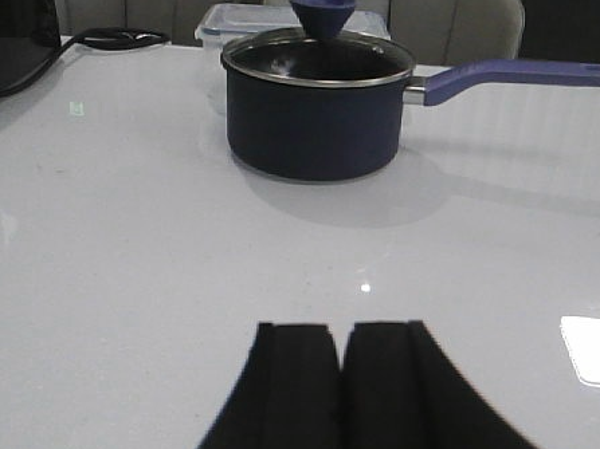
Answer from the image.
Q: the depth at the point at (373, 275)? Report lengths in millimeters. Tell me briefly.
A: Seen from the camera, the point at (373, 275) lies at a depth of 457 mm.
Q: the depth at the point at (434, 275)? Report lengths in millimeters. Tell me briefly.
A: Seen from the camera, the point at (434, 275) lies at a depth of 461 mm.
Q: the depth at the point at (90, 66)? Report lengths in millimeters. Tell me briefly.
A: Seen from the camera, the point at (90, 66) lies at a depth of 819 mm.
